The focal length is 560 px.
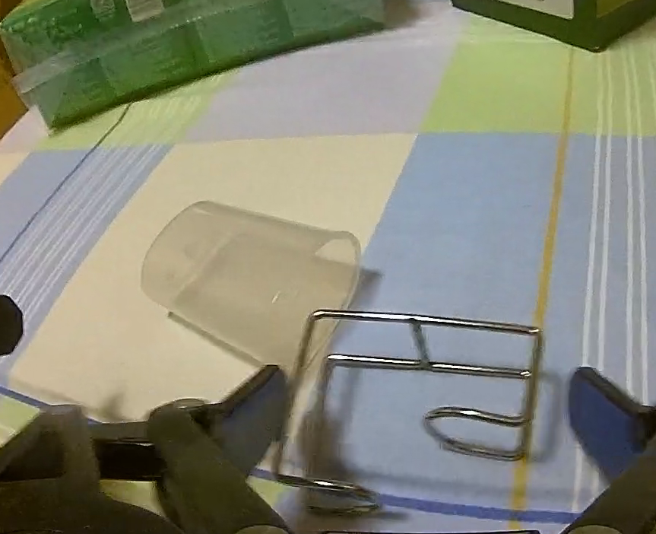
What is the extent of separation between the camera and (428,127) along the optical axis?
0.270 m

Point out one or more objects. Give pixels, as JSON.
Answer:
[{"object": "wire rack", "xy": [422, 398]}, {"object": "clear cup", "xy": [251, 265]}]

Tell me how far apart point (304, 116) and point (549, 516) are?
239 mm

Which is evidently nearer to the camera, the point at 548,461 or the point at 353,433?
the point at 548,461

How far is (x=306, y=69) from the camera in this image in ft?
1.132

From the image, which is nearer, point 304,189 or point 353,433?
point 353,433

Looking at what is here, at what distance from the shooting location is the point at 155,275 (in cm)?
23.9

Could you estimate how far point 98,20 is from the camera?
331 mm

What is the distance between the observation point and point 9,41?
0.332m

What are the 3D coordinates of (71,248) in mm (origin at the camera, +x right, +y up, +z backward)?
(-138, 8, -283)

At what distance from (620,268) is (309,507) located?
13.3cm

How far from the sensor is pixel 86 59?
34.9cm

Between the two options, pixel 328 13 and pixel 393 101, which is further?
pixel 328 13

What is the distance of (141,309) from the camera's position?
0.774 feet

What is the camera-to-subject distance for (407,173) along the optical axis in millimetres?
250

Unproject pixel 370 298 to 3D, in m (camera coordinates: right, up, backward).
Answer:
(0.015, -0.011, -0.206)

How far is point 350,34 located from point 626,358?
0.949ft
